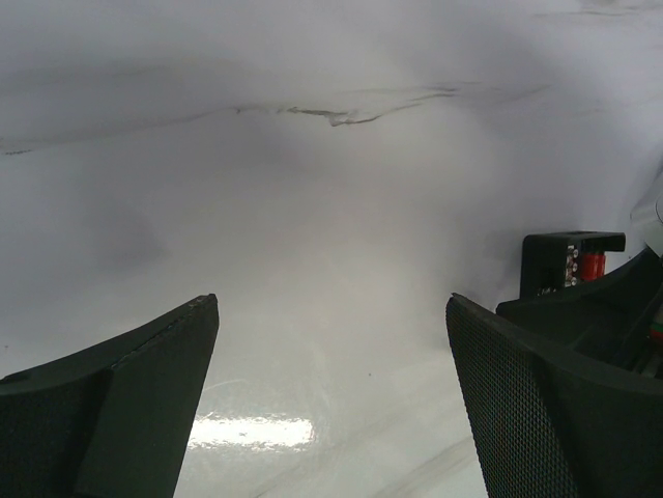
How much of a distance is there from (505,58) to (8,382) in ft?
0.99

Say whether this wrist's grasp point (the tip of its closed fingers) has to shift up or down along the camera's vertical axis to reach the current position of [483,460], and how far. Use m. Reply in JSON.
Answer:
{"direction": "down", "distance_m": 0.040}

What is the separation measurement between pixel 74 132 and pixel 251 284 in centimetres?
9.3

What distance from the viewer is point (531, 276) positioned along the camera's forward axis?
296 mm

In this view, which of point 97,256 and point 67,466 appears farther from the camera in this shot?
point 97,256

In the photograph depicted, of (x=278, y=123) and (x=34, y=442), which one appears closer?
(x=34, y=442)

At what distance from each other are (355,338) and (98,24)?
0.602 feet

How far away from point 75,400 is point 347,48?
192mm

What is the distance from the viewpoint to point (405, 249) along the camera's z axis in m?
0.24

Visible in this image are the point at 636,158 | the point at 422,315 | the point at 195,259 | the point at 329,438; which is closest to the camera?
the point at 195,259

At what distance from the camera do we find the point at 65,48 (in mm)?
145

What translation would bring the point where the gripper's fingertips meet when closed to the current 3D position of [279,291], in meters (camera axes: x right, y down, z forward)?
(-0.020, 0.002, 0.049)

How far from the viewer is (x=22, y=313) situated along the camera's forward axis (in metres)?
0.15

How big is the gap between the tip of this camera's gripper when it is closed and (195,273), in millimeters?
60

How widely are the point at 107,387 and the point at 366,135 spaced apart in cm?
17.2

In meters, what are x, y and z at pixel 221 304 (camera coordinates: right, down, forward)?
(-0.050, 0.024, 0.184)

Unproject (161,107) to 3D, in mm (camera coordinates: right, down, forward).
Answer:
(-69, -58, 163)

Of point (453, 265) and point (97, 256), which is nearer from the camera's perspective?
point (97, 256)

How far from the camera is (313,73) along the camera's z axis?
196 mm

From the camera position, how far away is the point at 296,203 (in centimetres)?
19.9

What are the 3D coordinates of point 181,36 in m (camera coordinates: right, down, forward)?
(-0.061, -0.087, 0.164)

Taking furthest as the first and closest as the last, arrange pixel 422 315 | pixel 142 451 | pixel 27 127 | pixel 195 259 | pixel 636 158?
pixel 636 158, pixel 422 315, pixel 195 259, pixel 27 127, pixel 142 451

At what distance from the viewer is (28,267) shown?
0.478ft

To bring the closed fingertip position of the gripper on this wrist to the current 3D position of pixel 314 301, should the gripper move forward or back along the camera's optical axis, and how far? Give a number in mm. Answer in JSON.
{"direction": "forward", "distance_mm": 60}

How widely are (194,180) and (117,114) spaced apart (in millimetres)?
37

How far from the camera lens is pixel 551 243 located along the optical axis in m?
0.28

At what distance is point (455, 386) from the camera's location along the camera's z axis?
0.28 meters
